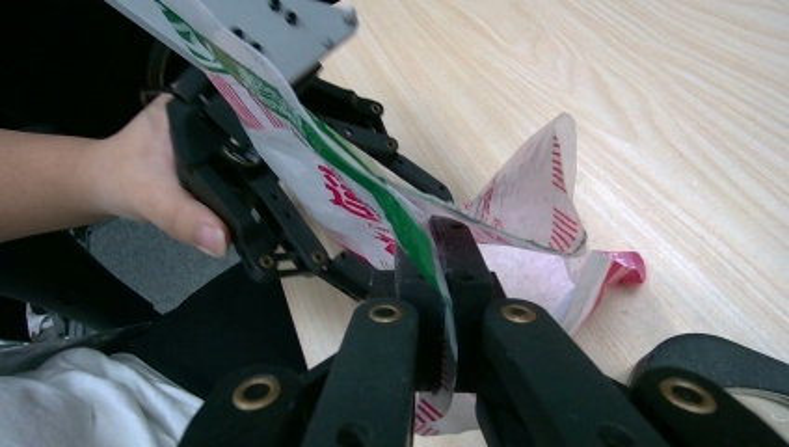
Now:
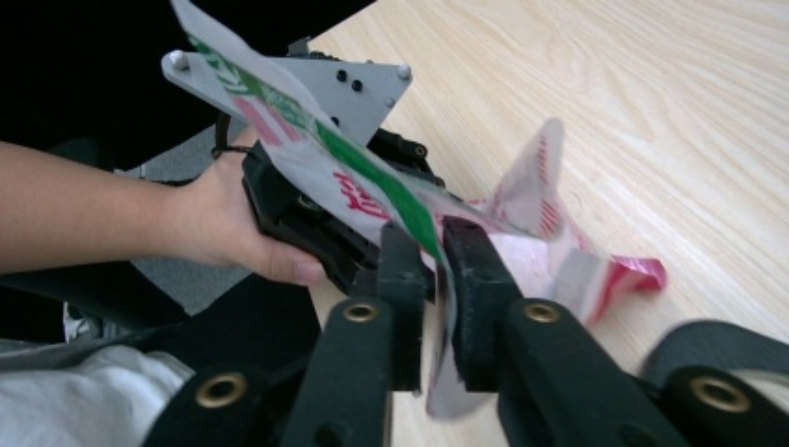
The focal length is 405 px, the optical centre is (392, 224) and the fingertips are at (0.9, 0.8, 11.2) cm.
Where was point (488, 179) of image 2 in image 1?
[471, 178]
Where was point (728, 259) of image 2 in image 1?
[710, 265]
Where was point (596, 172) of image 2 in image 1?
[581, 173]
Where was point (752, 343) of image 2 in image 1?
[742, 358]
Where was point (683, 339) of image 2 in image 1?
[673, 351]
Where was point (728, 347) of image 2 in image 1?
[718, 361]
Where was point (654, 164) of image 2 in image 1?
[637, 167]
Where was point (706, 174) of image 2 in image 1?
[689, 178]
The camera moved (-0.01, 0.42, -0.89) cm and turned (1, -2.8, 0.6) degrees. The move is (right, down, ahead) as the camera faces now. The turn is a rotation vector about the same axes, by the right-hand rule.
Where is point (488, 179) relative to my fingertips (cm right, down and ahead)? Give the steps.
Match in image 1: (471, 178)
Lens distortion: small
Corrected for the turn = (471, 178) rotated by (-1, 2.8, -0.6) degrees = (491, 184)
Disparity in y = 184 − 179 = 5 px, too small to triangulate
Estimated depth ≈ 27.0 cm
Right of the camera = (x − centre x) × depth ÷ focal length = (488 − 392) × 27.0 ÷ 405 = 6.4 cm
Down from the camera = (y − centre y) × depth ÷ focal length = (179 − 224) × 27.0 ÷ 405 = -3.0 cm
From the fingertips = (right, down, depth) − fingertips = (6.4, -3.0, 27.0) − (0.9, 0.8, 11.2) = (5.5, -3.8, 15.8) cm
Between the fingers? no
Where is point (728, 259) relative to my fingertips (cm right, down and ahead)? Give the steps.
Match in image 1: (710, 265)
Lens distortion: small
Corrected for the turn = (710, 265) rotated by (-1, 2.8, -0.6) degrees = (744, 270)
Disparity in x = 744 − 728 = 16 px
Pixels from centre = 744 − 392 = 352 px
Depth = (focal length × move right − pixels from centre × move ahead) ÷ disparity = (405 × (-0.01) − 352 × (-0.89)) ÷ 16 = (-4.05 − (-313.28)) ÷ 16 = 309.23 ÷ 16 = 19.3 cm
Right of the camera ≈ 16.2 cm
Down from the camera ≈ 1.7 cm
From the fingertips = (right, down, depth) − fingertips = (16.2, 1.7, 19.3) − (0.9, 0.8, 11.2) = (15.3, 0.9, 8.1) cm
Between the fingers? no
